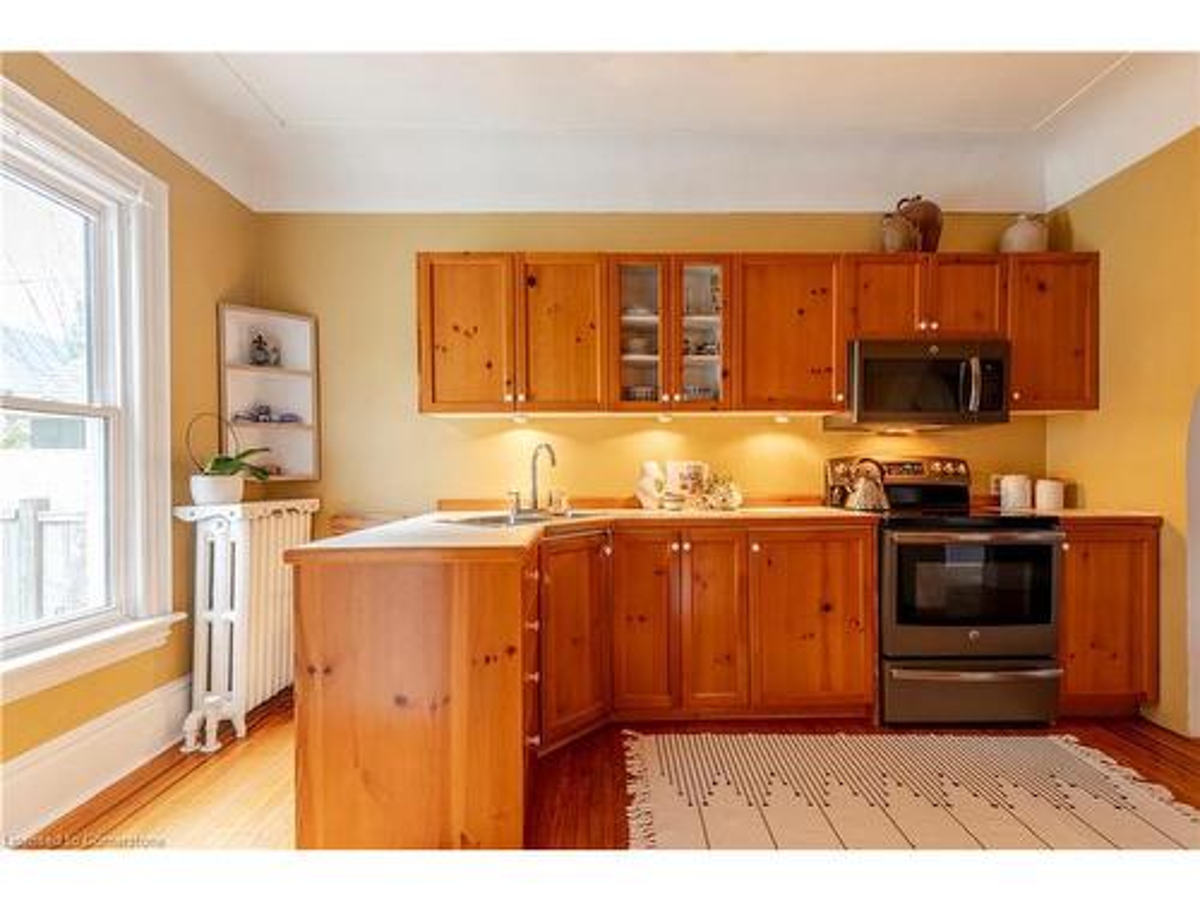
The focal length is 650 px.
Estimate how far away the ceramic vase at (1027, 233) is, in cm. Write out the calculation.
Opposite edges: (1000, 237), (1049, 237)
True size ≈ 24.2 cm
Apparent size = 1049 − 1000 = 49 px
Depth = focal length × true size ÷ apparent size = 650 × 24.2 ÷ 49 = 321.0 cm
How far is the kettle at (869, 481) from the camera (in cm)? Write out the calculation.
Opposite edges: (866, 457), (866, 511)
True size ≈ 25.2 cm
Apparent size = 511 − 457 = 54 px
Depth = focal length × true size ÷ apparent size = 650 × 25.2 ÷ 54 = 303.3 cm
